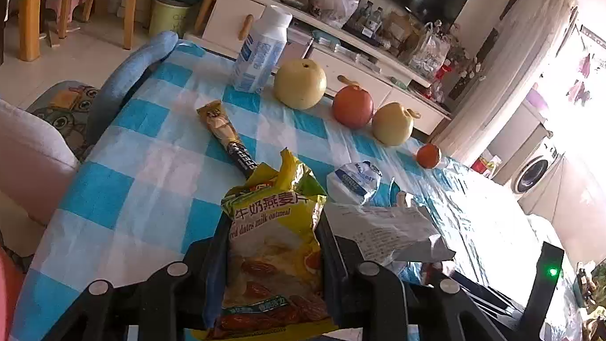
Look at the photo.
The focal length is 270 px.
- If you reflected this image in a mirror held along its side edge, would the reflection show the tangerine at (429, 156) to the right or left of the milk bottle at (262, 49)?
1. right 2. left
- 2.
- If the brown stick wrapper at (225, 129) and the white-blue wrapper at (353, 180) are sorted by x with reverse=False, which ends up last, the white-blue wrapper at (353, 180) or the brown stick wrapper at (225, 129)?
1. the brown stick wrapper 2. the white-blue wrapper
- 2.
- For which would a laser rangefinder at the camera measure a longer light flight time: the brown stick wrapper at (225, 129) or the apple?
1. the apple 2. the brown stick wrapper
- 1.
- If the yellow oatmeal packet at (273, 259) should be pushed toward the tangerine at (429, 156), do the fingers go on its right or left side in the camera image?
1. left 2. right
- 1.
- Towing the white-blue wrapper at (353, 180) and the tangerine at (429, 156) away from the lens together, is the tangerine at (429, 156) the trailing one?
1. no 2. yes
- 1.
